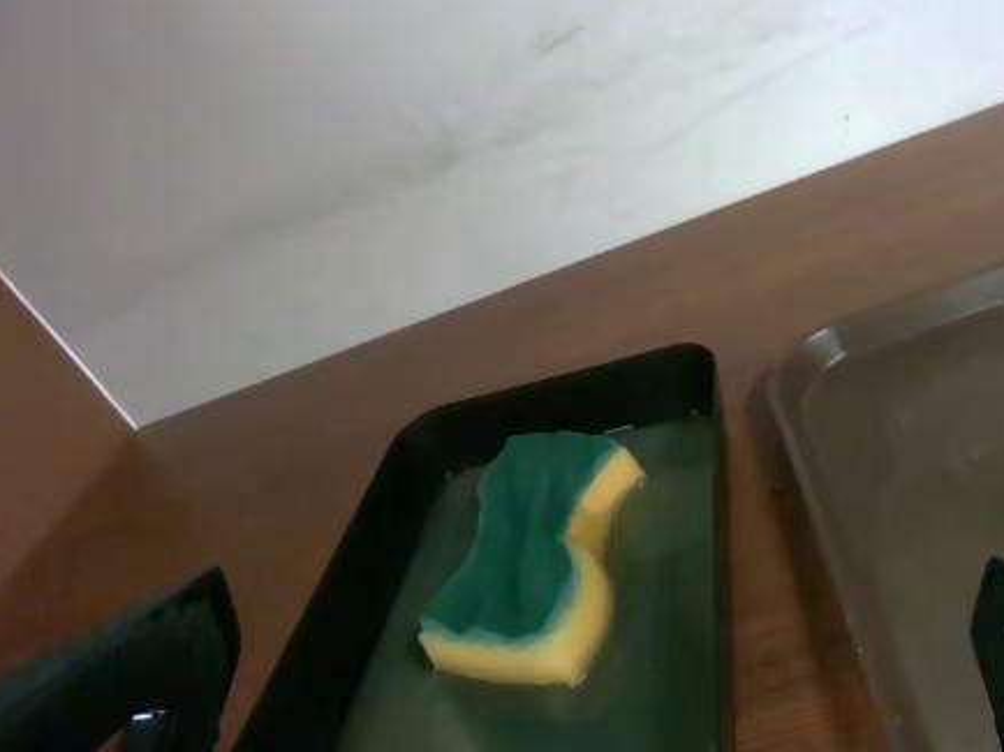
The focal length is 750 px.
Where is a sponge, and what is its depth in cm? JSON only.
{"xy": [519, 614], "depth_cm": 30.0}
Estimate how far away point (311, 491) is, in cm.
49.4
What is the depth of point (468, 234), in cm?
62.2
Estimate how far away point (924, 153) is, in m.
0.56
